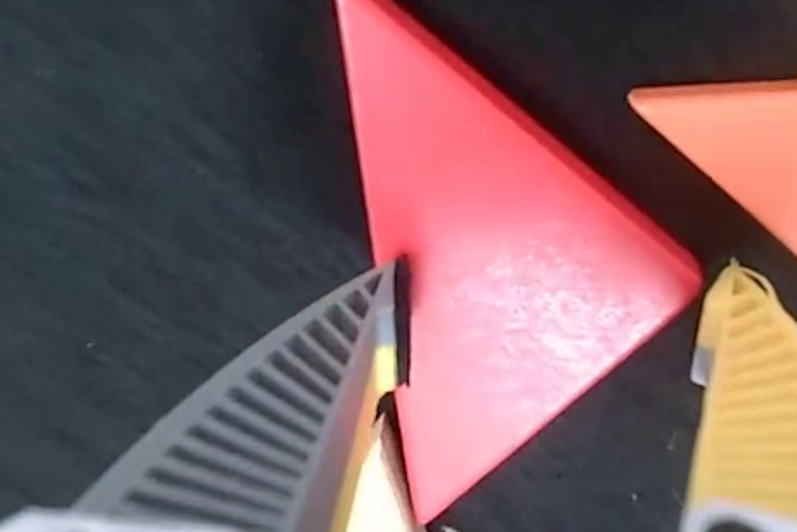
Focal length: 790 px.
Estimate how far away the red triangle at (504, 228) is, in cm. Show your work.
Physical span ≈ 4.0 cm
Opposite edges: (373, 249), (635, 208)
Span in the image = √((635 − 373)² + (249 − 208)²) = 265 px
Distance = focal length × physical span / span in the image = 790 × 4.0 / 265 = 11.9 cm
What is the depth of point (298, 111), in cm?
11.2
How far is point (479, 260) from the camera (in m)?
0.12
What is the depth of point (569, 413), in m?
0.14
